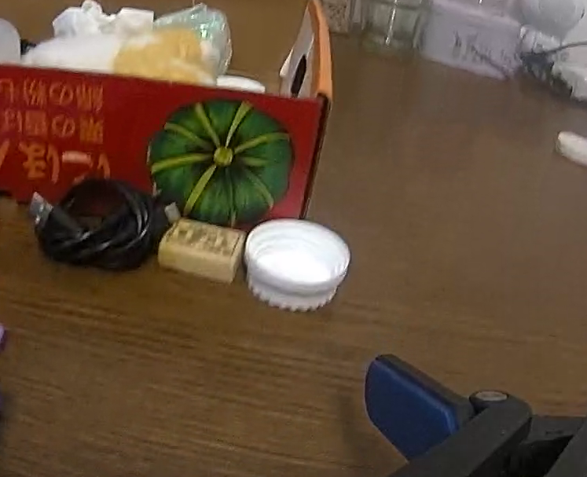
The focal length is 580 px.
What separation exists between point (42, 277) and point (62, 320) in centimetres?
2.7

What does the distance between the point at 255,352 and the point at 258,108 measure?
0.093 m

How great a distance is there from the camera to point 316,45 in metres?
0.301

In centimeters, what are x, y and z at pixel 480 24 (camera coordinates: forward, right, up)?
(58.2, 21.0, 22.5)

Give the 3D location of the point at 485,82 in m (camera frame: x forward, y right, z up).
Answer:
(0.567, 0.202, 0.156)

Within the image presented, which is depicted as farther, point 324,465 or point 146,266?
point 146,266

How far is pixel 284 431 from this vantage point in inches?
7.11

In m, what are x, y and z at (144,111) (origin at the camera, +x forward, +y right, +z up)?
(0.224, -0.059, 0.051)

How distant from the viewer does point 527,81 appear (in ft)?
2.001

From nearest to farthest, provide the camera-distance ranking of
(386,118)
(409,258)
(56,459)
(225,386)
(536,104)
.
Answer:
(56,459) → (225,386) → (409,258) → (386,118) → (536,104)

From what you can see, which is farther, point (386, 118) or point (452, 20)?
point (452, 20)

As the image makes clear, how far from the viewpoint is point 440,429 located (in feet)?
0.341

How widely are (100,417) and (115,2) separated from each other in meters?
0.348

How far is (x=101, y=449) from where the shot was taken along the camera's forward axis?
16.1 centimetres

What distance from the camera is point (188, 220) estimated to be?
243mm

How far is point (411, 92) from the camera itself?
49.2 cm

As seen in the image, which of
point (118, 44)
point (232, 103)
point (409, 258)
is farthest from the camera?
point (118, 44)

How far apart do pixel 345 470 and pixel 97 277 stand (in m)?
0.122

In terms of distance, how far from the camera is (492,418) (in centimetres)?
8.7

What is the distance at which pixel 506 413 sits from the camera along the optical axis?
3.46 inches

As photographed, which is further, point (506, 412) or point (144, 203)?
point (144, 203)

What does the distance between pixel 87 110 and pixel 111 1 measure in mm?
236

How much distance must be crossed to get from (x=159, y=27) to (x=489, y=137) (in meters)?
0.256
